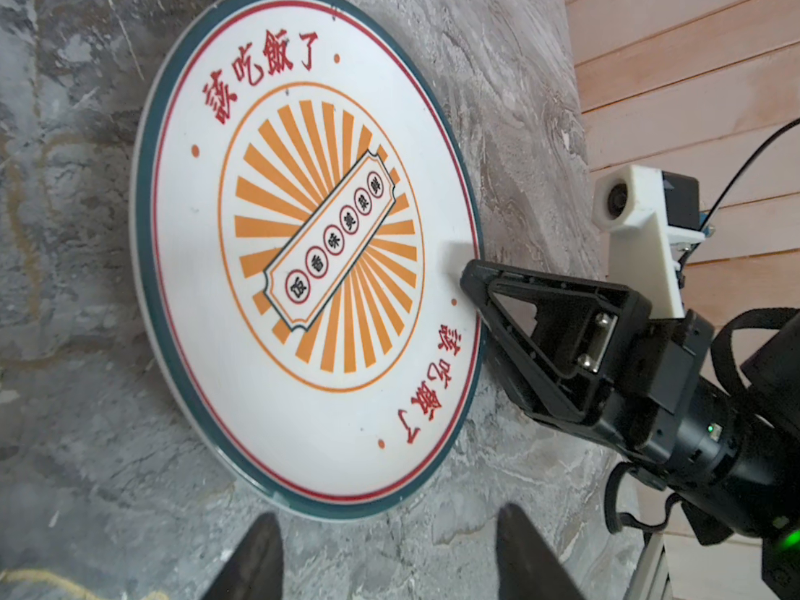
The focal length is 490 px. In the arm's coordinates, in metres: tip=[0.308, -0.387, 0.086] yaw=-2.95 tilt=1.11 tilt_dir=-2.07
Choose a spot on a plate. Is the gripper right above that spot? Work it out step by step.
Plate: pixel (304, 230)
Where the gripper would land: (196, 493)
Offset right in the image ≈ 0.031 m
Offset up in the image ≈ 0.081 m
Image right, in the arm's axes = (cos(yaw), sin(yaw)) = (cos(-2.95), sin(-2.95)) = (-0.982, -0.190)
Image up, in the arm's axes = (-sin(yaw), cos(yaw)) = (0.190, -0.982)
Move = offset right · image right + offset up · image up = 0.031 · (-0.982, -0.190) + 0.081 · (0.190, -0.982) = (-0.015, -0.085) m
New position = tip + move = (0.308, -0.387) + (-0.015, -0.085) = (0.293, -0.472) m
Distance to move = √((-0.015)² + (-0.085)²) = 0.086 m
Lined up (within 0.02 m)? 0.086 ≥ 0.02, so no
